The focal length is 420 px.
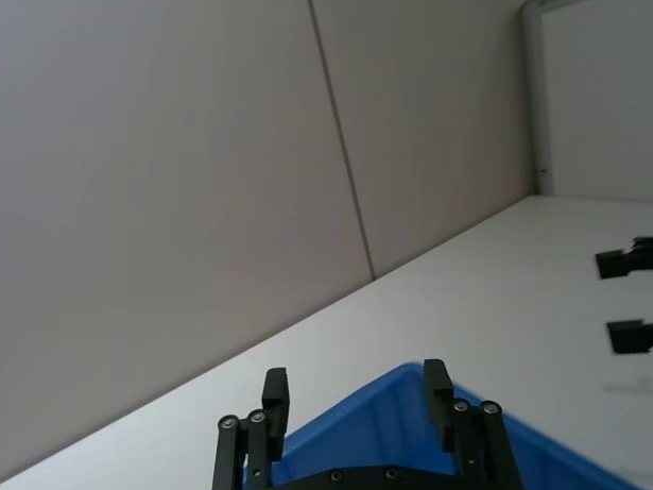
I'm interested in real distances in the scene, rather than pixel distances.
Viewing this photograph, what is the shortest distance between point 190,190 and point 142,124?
0.084 meters

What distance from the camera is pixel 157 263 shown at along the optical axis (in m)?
0.467

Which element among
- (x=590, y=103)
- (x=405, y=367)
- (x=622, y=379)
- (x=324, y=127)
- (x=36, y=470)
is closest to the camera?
(x=405, y=367)

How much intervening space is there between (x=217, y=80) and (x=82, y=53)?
0.437 ft

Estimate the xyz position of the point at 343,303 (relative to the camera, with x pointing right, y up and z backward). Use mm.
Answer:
(24, -83, -595)

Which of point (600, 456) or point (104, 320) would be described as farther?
point (104, 320)

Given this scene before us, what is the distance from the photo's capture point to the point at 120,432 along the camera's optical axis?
1.427 ft

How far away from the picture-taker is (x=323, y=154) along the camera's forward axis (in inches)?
22.31

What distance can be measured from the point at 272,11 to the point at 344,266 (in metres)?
0.345

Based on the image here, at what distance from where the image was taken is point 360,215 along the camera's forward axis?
61.7 cm

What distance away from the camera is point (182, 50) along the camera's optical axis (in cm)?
44.9

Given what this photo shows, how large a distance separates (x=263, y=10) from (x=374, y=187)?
0.905ft

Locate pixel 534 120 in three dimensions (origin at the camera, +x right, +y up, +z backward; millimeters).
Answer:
(398, 238, -786)

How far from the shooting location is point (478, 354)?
429 mm

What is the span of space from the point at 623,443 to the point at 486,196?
0.539 metres

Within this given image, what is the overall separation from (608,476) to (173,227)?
1.414 feet

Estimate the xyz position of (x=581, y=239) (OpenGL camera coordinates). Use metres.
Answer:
(0.377, 0.008, -0.609)

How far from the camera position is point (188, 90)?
0.458 metres

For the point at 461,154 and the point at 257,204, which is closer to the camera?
the point at 257,204

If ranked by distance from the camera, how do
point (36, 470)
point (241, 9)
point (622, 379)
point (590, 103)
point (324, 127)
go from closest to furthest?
point (622, 379), point (36, 470), point (241, 9), point (324, 127), point (590, 103)

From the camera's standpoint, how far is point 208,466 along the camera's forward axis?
372 millimetres

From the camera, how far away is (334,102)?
564 mm
